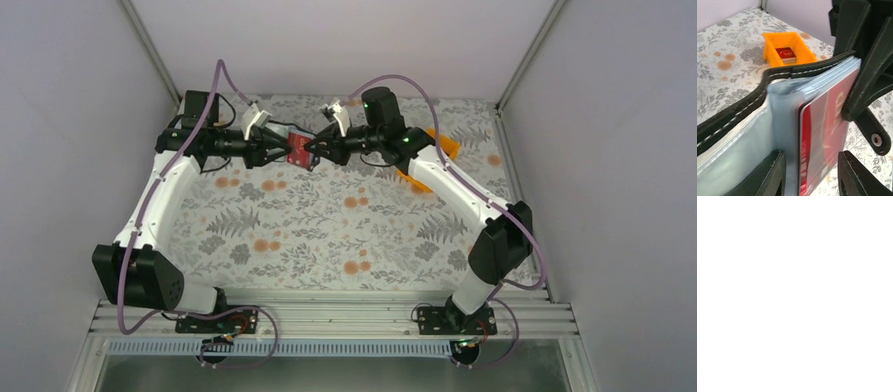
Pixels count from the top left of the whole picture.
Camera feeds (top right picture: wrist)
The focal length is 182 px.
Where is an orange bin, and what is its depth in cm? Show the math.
Location: (770, 41)
Endpoints: (763, 50), (807, 46)
Span in pixels = √((807 − 763)² + (50 − 46)²) = 44 px
True span ≈ 13.9 cm
Distance from the camera = focal length × true span / span in pixels = 182 × 13.9 / 44 = 57.5 cm
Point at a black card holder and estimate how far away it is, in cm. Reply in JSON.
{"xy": [706, 133], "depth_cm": 5.6}
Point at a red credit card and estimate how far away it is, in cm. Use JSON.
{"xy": [823, 133], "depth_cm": 10.2}
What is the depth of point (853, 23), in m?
0.124
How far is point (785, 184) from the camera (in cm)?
10.0
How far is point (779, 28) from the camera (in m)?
0.739
